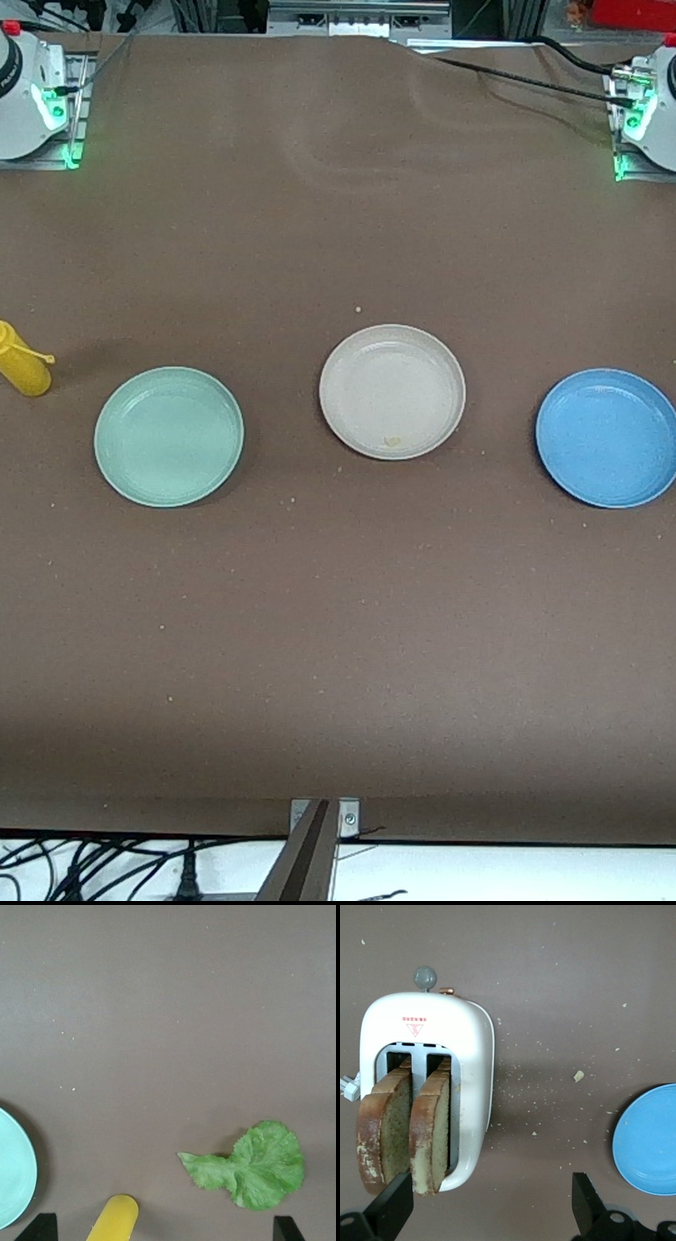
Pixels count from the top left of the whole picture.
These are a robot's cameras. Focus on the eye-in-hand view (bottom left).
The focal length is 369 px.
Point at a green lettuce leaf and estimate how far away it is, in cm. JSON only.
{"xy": [252, 1165], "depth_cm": 50.1}
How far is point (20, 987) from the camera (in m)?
0.48
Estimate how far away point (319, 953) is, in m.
0.47
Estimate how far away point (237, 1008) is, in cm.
48.4
